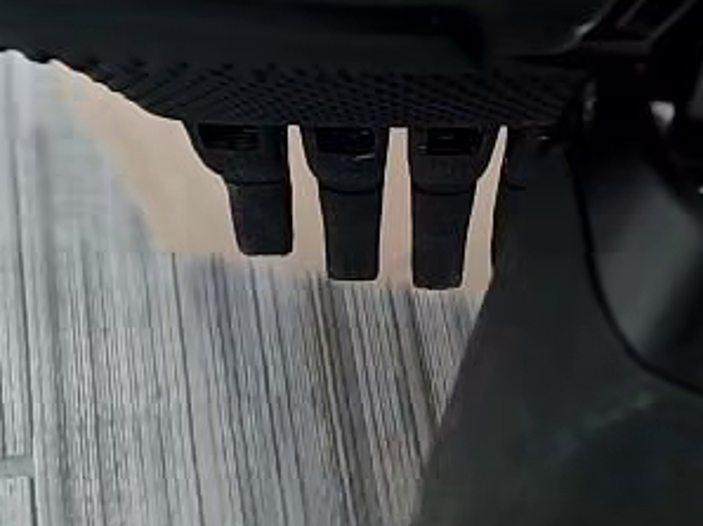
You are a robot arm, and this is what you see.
The depth of point x=480, y=508 is 6 centimeters.
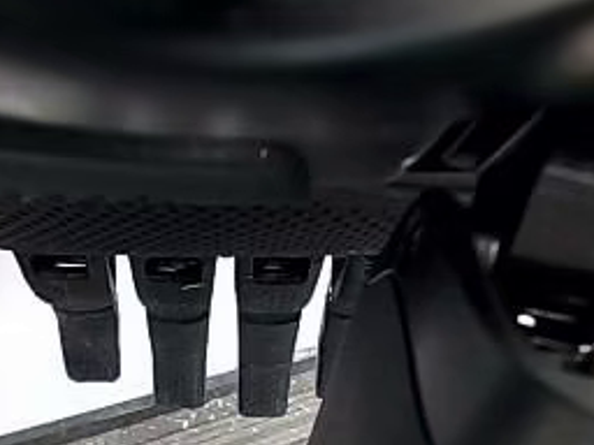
The depth of point x=186, y=367 is 16 centimeters.
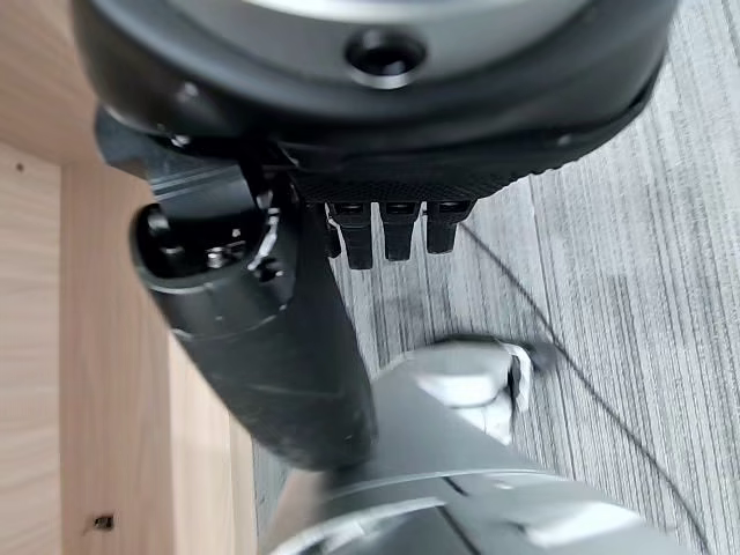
The depth of point x=204, y=392 is 56 centimeters.
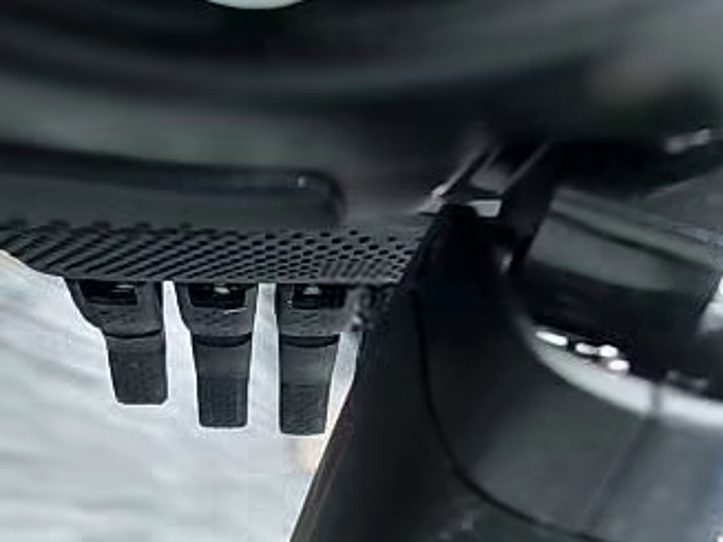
The depth of point x=343, y=76 is 5 centimeters.
